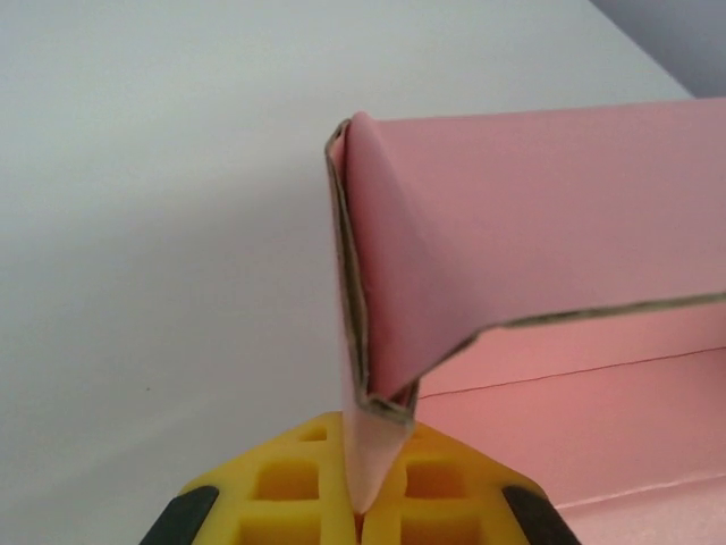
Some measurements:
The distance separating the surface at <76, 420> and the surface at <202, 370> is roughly 0.068 m.
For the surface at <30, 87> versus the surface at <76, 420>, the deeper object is the surface at <30, 87>.
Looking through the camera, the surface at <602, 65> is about 0.511 m away.
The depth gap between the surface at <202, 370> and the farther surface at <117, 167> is 0.044 m.
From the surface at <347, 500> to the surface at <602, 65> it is 0.598 m.
